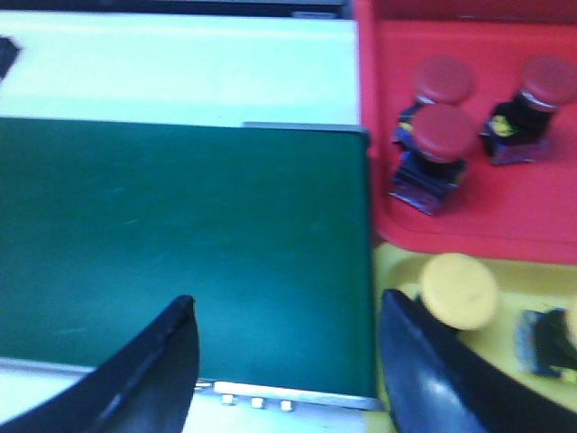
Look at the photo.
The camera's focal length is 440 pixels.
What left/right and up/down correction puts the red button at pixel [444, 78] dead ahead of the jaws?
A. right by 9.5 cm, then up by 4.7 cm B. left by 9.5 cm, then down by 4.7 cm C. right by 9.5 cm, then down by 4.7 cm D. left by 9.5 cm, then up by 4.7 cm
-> A. right by 9.5 cm, then up by 4.7 cm
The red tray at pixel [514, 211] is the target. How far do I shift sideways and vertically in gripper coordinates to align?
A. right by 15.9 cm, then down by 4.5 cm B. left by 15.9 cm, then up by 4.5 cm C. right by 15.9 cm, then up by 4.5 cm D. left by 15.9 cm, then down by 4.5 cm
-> A. right by 15.9 cm, then down by 4.5 cm
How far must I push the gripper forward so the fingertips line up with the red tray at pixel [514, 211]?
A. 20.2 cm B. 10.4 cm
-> A. 20.2 cm
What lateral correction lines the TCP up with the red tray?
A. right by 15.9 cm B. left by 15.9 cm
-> A. right by 15.9 cm
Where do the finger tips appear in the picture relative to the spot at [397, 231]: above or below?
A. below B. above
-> A. below
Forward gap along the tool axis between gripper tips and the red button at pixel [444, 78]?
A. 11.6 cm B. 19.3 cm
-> B. 19.3 cm
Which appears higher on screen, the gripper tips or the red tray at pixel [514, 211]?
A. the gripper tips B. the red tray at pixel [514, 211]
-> B. the red tray at pixel [514, 211]
